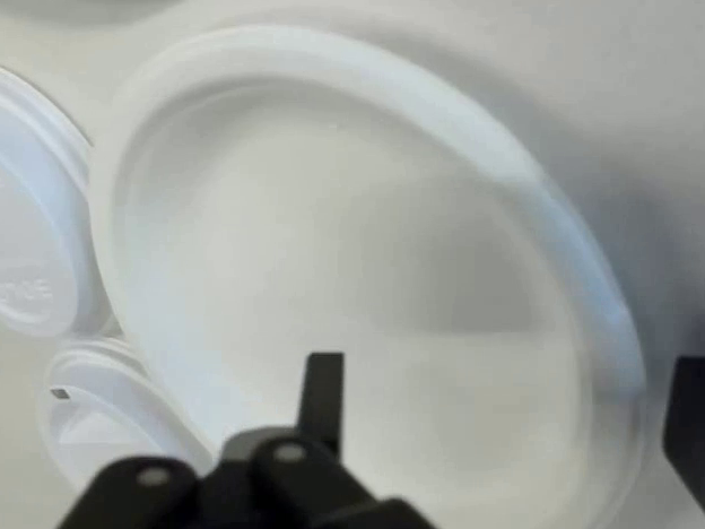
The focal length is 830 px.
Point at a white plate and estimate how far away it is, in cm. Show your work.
Position in the image: (330, 214)
Endpoints: (93, 157), (642, 399)
Size in the image = sqrt((642 - 93)**2 + (399 - 157)**2) = 600 px
Real size ~ 14.2 cm
Distance = focal length * real size / size in the image = 830 * 14.2 / 600 = 19.6 cm
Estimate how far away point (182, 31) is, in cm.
18.8
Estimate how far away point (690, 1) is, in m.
0.132
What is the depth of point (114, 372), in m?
0.265
